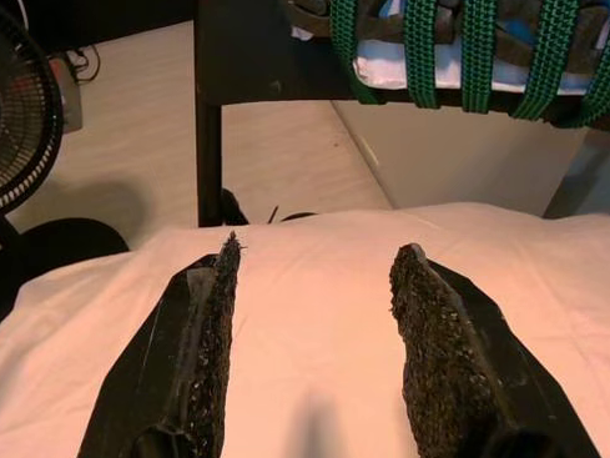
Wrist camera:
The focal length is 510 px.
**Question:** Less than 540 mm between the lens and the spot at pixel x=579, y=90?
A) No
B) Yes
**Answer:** B

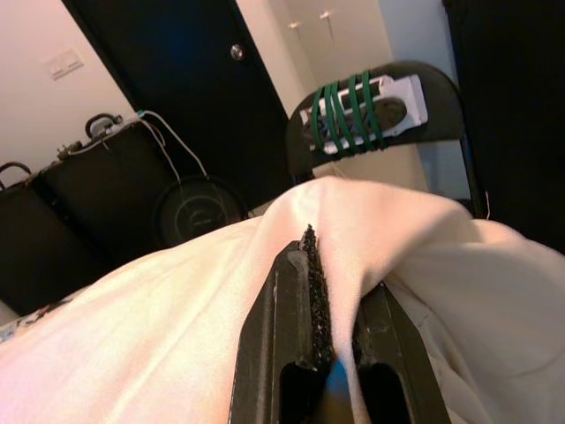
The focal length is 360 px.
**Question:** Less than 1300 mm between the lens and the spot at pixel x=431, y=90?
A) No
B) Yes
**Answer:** B

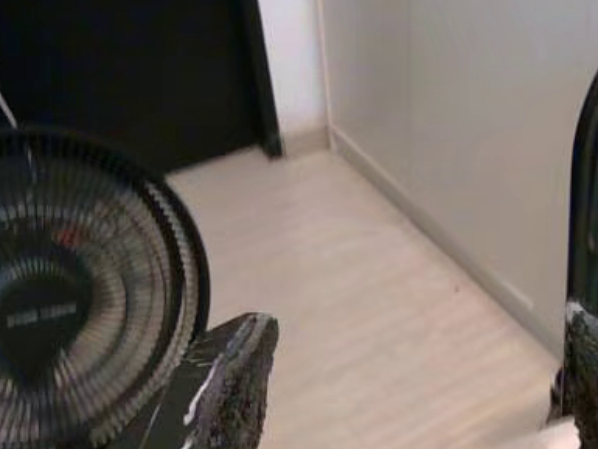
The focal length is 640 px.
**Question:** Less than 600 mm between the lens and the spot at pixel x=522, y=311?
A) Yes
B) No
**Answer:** B

